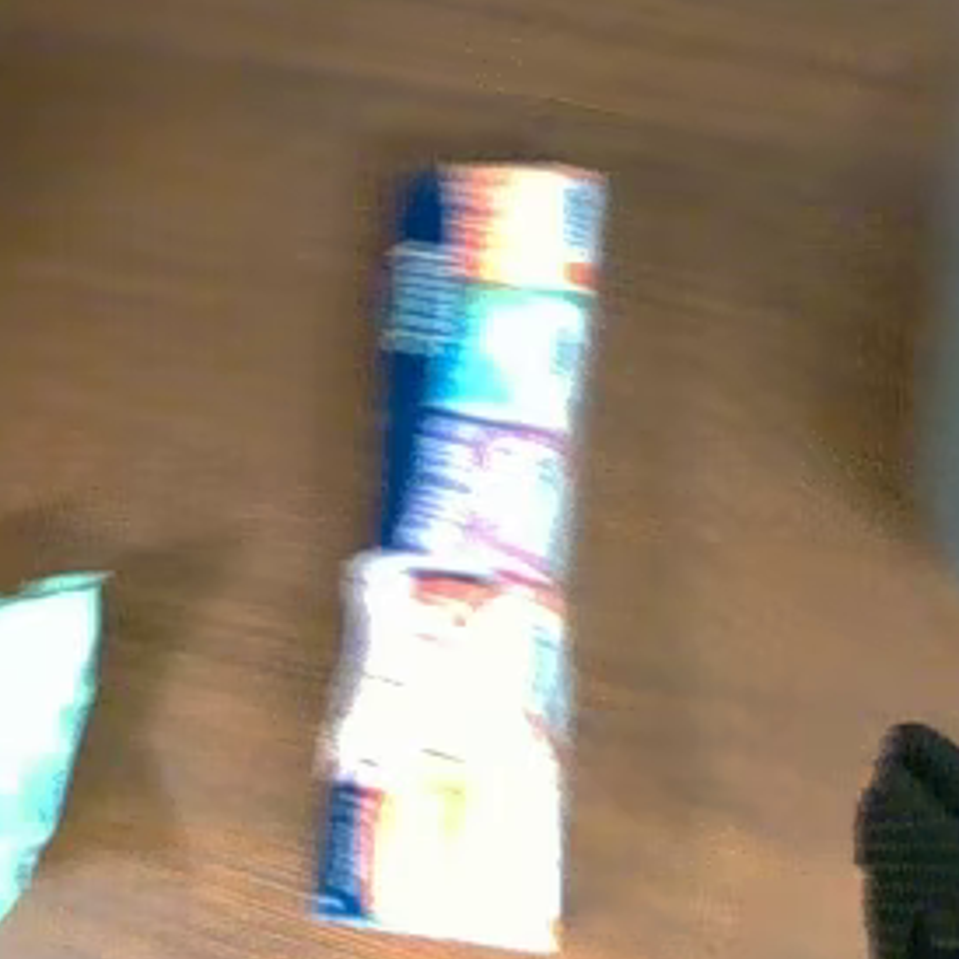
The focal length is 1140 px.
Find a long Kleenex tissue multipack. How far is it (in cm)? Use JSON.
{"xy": [453, 687], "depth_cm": 35.5}
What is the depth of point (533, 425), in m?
0.387
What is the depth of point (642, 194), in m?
0.483
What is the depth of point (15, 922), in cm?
40.2
